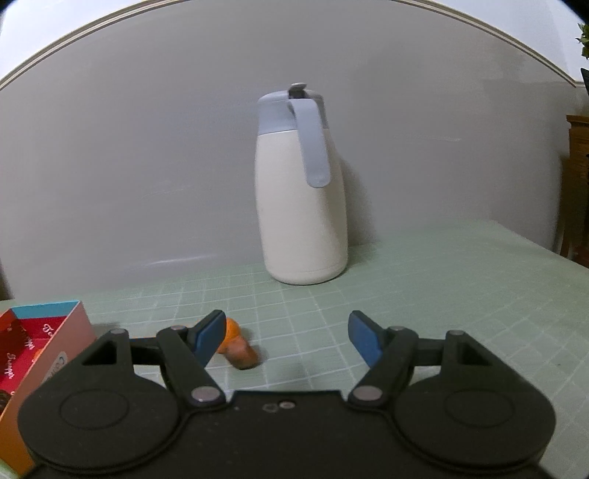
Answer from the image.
<question>how wide the jug is? (in millimetres)</question>
<answer>119 mm.</answer>
